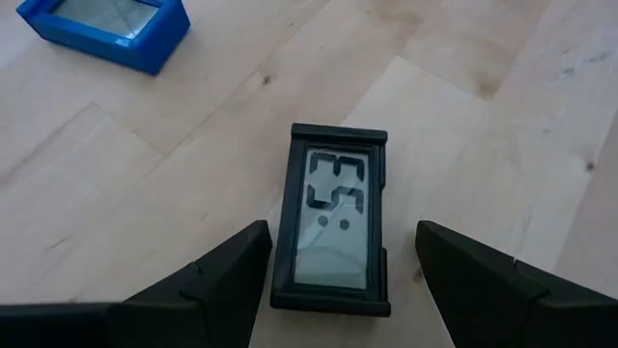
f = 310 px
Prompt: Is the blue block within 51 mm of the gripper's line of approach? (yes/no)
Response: No

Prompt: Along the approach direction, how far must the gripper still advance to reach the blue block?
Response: About 28 mm

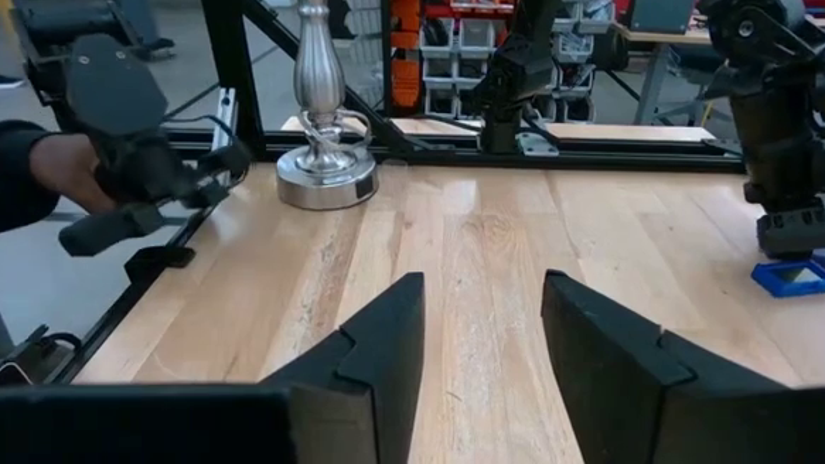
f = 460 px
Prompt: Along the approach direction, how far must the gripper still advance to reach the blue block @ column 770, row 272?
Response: About 290 mm

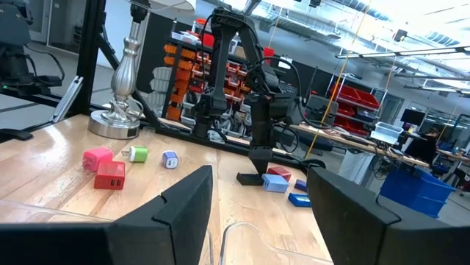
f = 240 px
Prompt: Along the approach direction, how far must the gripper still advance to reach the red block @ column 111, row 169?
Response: About 254 mm

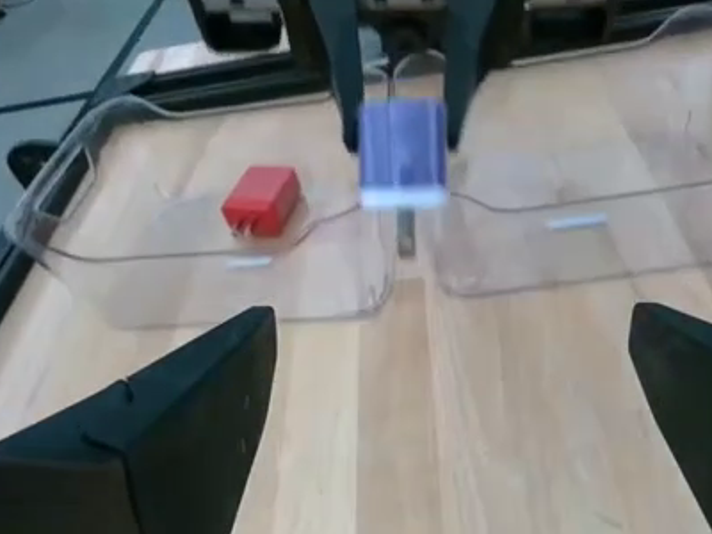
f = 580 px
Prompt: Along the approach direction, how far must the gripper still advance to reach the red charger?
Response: About 351 mm

